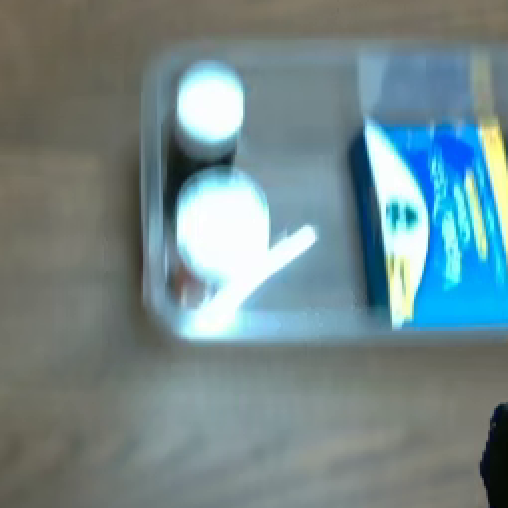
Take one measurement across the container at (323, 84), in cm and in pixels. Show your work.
Actual size: about 15.0 cm
Edges: (475, 44), (475, 337)
Size in the image = 337 - 44 = 293 px
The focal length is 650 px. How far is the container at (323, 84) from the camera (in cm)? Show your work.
Distance = focal length * actual size / size in the image = 650 * 15.0 / 293 = 33.3 cm
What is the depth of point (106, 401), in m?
0.345
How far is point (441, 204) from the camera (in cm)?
35.3
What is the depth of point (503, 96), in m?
0.355
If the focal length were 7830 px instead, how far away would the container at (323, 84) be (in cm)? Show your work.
Distance = focal length * actual size / size in the image = 7830 * 15.0 / 293 = 400.9 cm
